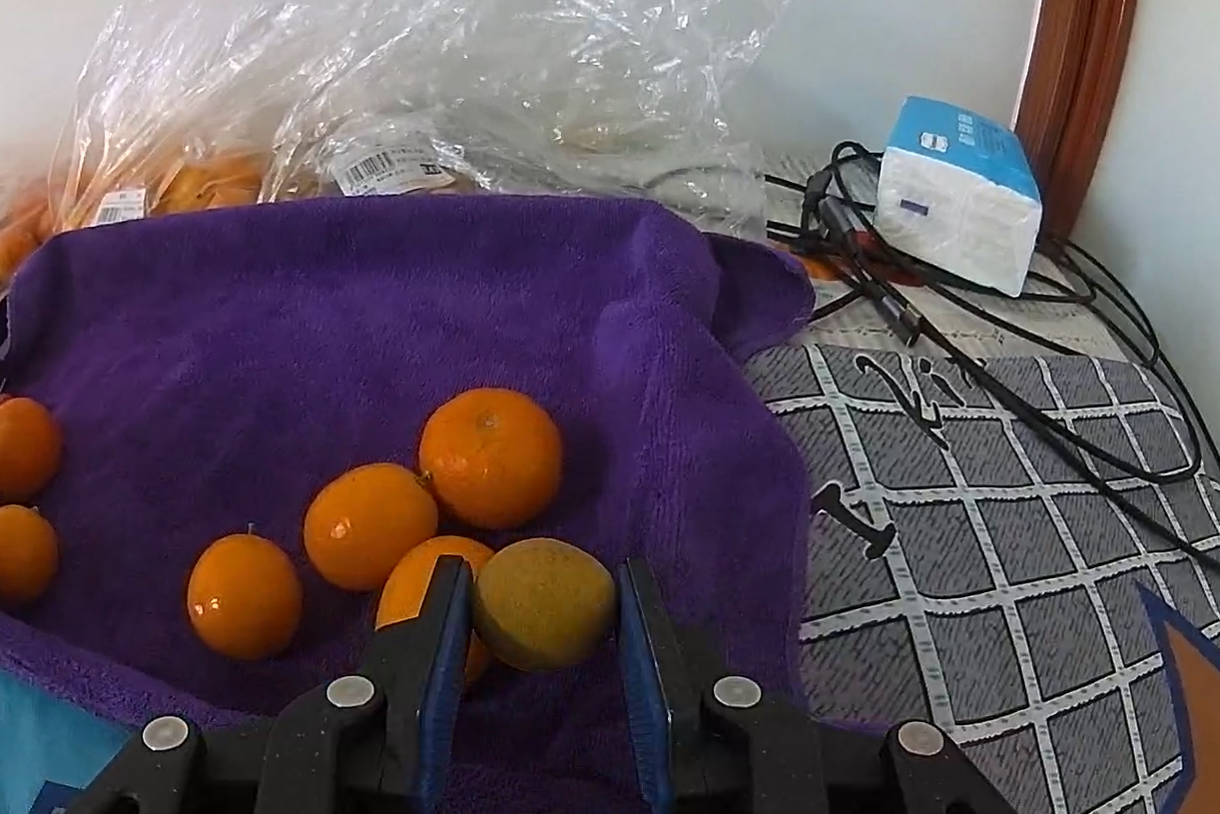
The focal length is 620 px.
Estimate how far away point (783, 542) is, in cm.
15.4
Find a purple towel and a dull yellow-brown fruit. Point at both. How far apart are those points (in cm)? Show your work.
Purple towel: at (218, 364), depth ≈ 22.3 cm
Dull yellow-brown fruit: at (544, 602), depth ≈ 10.4 cm
Offset in the image plane ≈ 14.2 cm
Depth offset = 22.3 - 10.4 = 11.9 cm
Distance = √(offset in the image plane² + depth offset²) = √(14.2² + 11.9²) = 18.5 cm
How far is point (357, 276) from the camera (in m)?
0.250
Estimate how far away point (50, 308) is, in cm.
24.2
